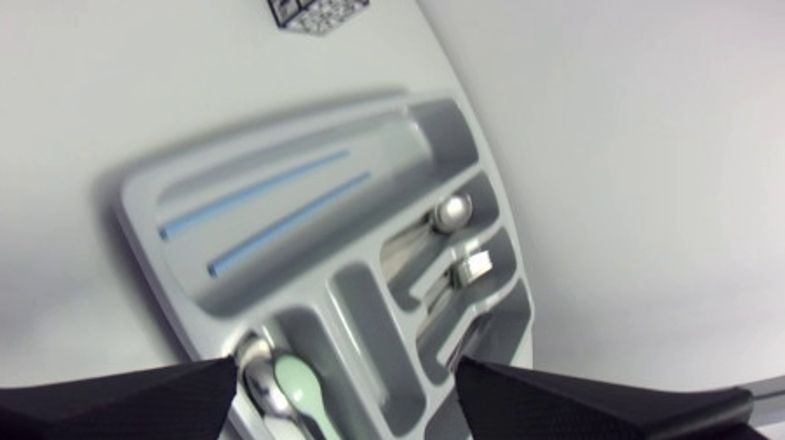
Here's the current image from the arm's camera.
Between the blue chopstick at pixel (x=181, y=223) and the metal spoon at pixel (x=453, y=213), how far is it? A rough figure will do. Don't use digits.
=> Two hundred eighty-three millimetres.
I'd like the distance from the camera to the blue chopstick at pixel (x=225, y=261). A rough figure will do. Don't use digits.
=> Two hundred fifteen millimetres.
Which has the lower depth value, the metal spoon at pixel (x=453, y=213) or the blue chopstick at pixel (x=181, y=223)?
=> The blue chopstick.
